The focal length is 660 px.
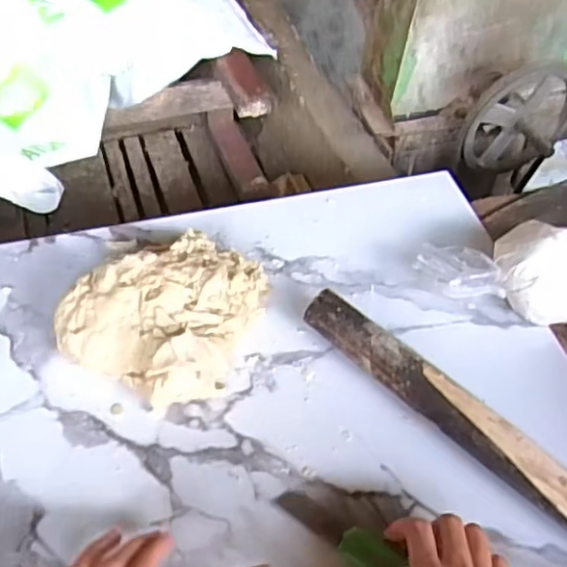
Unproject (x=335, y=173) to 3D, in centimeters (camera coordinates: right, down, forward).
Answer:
(8.5, -18.0, 106.5)

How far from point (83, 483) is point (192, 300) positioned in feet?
0.496

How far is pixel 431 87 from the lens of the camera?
1002 mm

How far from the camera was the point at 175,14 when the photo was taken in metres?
1.000

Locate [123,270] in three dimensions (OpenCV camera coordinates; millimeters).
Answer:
(-126, -11, 518)

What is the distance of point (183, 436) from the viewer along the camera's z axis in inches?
19.49

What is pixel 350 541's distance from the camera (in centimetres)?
44.8

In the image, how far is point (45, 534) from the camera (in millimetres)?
449

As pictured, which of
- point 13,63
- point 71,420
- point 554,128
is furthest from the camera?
point 554,128

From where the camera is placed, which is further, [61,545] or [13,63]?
[13,63]

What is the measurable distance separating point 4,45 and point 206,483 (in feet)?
2.395

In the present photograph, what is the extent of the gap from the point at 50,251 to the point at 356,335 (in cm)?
28.9

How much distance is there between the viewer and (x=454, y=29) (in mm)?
929

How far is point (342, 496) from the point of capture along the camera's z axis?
47.6 cm

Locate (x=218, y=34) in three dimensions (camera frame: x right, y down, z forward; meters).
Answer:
(-0.106, -0.404, 1.052)

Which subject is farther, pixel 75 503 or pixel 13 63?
pixel 13 63

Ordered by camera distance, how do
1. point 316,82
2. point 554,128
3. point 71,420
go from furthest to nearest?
point 316,82
point 554,128
point 71,420

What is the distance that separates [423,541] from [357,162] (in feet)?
2.338

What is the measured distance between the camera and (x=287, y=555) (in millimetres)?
446

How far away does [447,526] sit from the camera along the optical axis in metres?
0.421

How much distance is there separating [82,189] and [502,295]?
84.5cm

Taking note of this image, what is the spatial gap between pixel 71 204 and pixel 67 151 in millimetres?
243

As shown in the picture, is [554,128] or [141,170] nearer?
[554,128]
